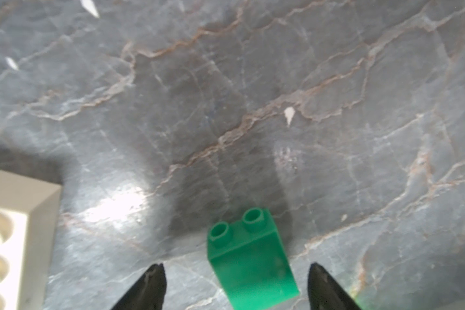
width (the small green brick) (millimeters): 31
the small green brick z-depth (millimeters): 94
